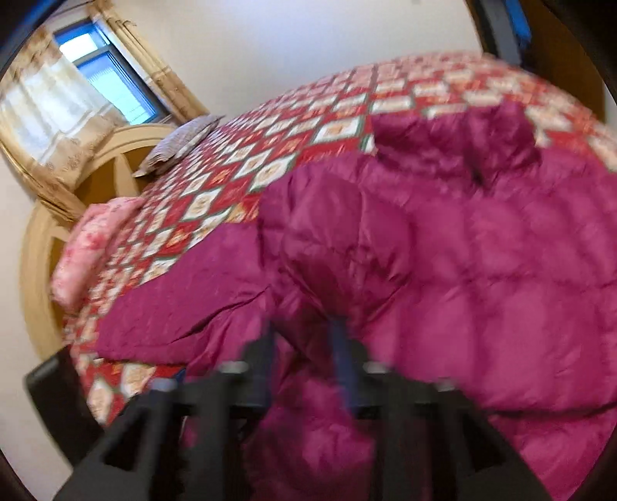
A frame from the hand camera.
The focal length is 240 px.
Prompt: Between pixel x=334, y=121 and pixel x=449, y=362, which is at greater depth?
Response: pixel x=334, y=121

Prompt: Which is further off, pixel x=339, y=328 or pixel x=316, y=130?
Response: pixel x=316, y=130

Prompt: Check whether pixel x=279, y=286 lies at a greater depth than pixel x=264, y=450.
Response: yes

Prompt: How far is pixel x=349, y=174 from where the picture was taken (inches)?
Response: 8.9 inches

Prompt: What distance separates pixel x=334, y=121 from pixel x=316, y=130 (inches)?
Response: 1.7 inches

Prompt: How far apart, point to point, are pixel x=264, y=450 and pixel x=339, y=328 (inches)?
Response: 3.6 inches

Prompt: How far is it from pixel x=349, y=174 over to pixel x=279, y=286 (inches)?
Response: 5.3 inches

